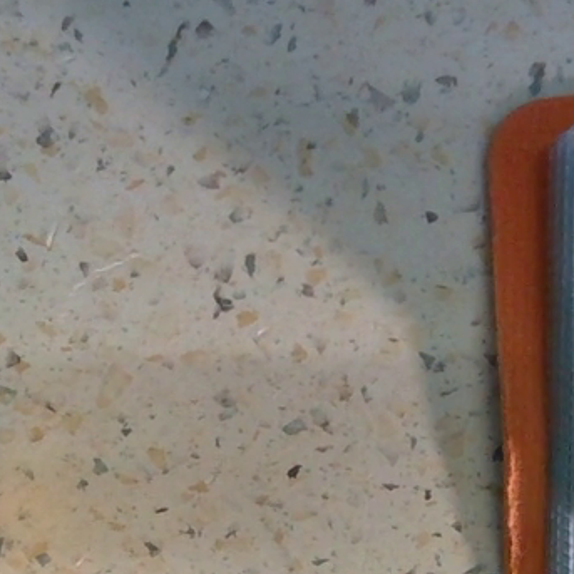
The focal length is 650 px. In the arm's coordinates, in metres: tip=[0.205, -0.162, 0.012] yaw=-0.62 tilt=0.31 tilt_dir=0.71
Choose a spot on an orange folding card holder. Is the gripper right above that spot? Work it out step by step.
Orange folding card holder: pixel (521, 144)
Spot straight below the gripper: (296, 493)
Error right in the picture: about 0.031 m
Error up in the picture: about 0.051 m
Picture right, in the arm's axes = (cos(yaw), sin(yaw)) = (cos(-0.62), sin(-0.62)) = (0.814, -0.581)
Picture up, in the arm's axes = (-sin(yaw), cos(yaw)) = (0.581, 0.814)
Move = error right * picture right + error up * picture up = 0.031 * (0.814, -0.581) + 0.051 * (0.581, 0.814) = (0.055, 0.024) m
New position = tip + move = (0.205, -0.162) + (0.055, 0.024) = (0.260, -0.138) m
Distance to move = sqrt(0.055^2 + 0.024^2) = 0.060 m
Lined up (within 0.02 m)? 0.060 >= 0.02, so no
